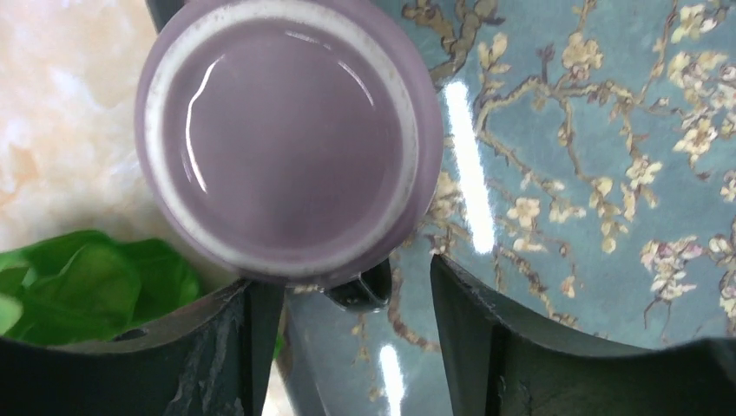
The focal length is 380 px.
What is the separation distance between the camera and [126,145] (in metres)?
0.190

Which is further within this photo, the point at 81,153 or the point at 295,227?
the point at 81,153

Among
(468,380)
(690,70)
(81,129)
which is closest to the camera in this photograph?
(468,380)

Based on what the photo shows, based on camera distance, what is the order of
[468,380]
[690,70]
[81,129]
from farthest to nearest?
1. [81,129]
2. [690,70]
3. [468,380]

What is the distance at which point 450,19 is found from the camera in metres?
0.162

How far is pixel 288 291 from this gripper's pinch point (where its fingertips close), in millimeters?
75

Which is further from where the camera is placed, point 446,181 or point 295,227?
point 446,181

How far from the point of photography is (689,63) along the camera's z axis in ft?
0.539

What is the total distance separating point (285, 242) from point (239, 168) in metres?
0.023

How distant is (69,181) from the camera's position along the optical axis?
196 mm

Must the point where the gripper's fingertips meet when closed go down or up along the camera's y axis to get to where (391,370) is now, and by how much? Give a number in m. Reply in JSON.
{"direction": "down", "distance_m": 0.073}

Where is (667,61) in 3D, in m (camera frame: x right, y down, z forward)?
(0.132, -0.066, 0.164)

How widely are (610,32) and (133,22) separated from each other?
0.215 meters

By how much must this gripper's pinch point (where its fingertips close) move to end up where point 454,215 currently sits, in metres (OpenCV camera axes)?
(0.047, -0.018, 0.039)

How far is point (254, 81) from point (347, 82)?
2.3 centimetres

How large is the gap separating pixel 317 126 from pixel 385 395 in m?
0.186

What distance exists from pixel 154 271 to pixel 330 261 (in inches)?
5.03

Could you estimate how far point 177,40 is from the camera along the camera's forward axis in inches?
3.49

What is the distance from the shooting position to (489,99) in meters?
0.171

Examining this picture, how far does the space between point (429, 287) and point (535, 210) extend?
0.067m

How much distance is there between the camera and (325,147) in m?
0.097

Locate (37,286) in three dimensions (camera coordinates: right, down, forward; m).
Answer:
(-0.131, 0.030, 0.147)

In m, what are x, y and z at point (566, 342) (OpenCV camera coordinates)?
(0.035, 0.024, 0.066)

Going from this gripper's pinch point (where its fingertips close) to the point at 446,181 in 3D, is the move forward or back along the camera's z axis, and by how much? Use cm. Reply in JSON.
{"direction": "forward", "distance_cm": 3.4}

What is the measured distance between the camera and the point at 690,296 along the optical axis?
0.198m

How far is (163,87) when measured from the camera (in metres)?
0.092

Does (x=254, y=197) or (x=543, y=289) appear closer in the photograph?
(x=254, y=197)
